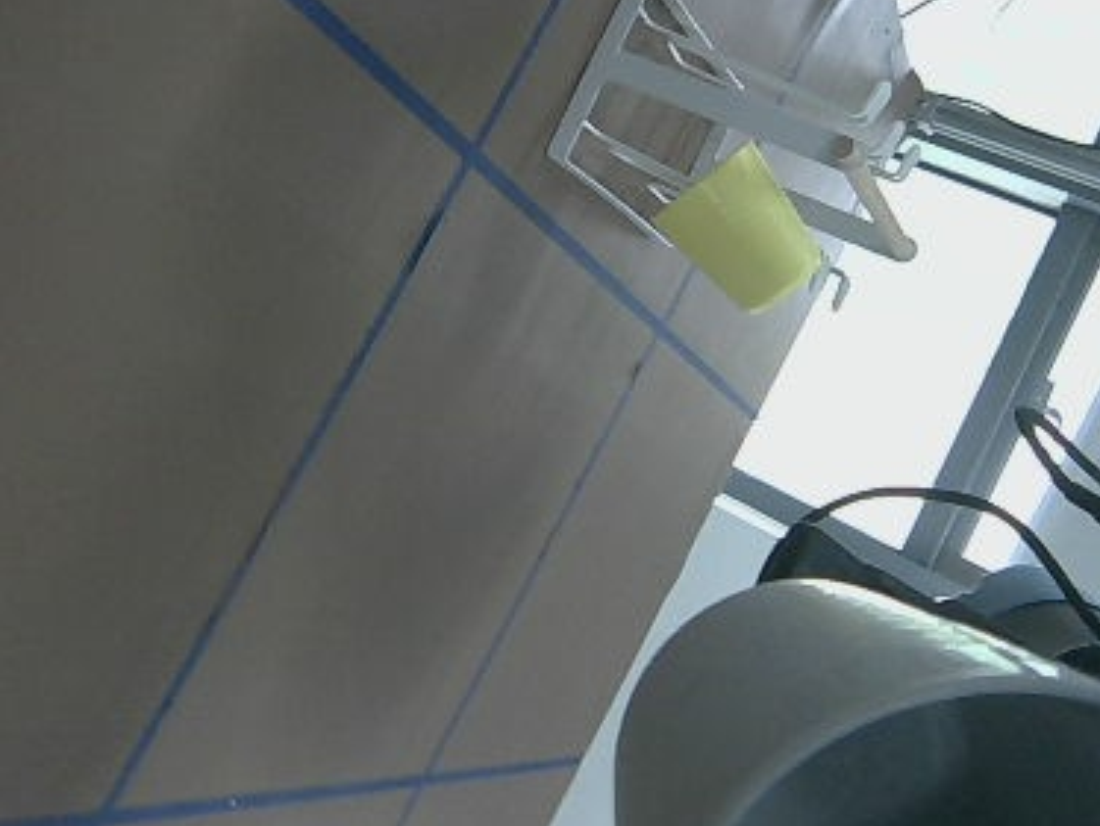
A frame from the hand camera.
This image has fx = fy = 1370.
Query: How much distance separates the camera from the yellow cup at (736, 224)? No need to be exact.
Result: 77 cm or so.
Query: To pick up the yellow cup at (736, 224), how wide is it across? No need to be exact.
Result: Maybe 6 cm.
